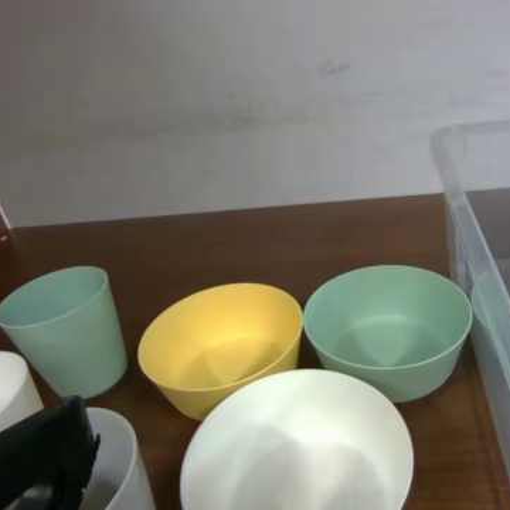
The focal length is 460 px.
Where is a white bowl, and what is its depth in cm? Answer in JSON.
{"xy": [302, 446], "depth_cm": 28.4}
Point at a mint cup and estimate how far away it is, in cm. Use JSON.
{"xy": [390, 313], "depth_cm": 38.9}
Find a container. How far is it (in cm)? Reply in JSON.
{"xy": [220, 340], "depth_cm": 38.8}
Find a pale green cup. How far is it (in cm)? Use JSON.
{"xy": [63, 352], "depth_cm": 31.8}
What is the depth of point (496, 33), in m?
0.514
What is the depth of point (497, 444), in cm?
27.7
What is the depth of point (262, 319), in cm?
38.5
